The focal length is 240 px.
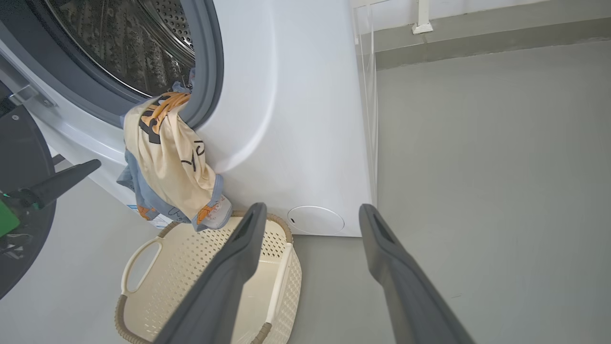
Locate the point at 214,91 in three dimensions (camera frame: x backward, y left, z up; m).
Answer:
(-0.277, 0.107, 0.094)

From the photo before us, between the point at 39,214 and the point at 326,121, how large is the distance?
46.4 centimetres

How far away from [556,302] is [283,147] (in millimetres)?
435

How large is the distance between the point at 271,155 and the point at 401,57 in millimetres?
773

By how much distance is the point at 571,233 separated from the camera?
0.36 m

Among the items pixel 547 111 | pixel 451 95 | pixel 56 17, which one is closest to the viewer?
pixel 56 17

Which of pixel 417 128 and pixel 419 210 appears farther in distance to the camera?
pixel 417 128

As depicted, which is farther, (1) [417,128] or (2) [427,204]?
(1) [417,128]

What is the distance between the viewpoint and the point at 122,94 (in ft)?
1.25

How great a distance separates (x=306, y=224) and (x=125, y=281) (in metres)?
0.31

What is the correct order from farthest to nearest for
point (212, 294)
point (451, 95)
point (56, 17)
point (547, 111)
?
point (451, 95) → point (547, 111) → point (56, 17) → point (212, 294)

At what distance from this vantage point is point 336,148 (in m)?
0.29

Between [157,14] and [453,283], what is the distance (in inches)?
31.48

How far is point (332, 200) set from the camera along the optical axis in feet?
1.22

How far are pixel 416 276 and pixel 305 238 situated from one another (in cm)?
43.6

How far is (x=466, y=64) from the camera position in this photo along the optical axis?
2.585 ft

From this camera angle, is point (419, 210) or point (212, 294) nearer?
point (212, 294)

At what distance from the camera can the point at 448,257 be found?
394 mm

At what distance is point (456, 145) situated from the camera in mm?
553

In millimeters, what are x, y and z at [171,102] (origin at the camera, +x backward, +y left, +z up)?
(-335, 190, 99)

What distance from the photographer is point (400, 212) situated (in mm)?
474

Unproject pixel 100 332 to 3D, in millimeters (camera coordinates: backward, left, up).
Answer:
(-475, 429, -337)

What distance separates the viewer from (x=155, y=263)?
0.41 metres
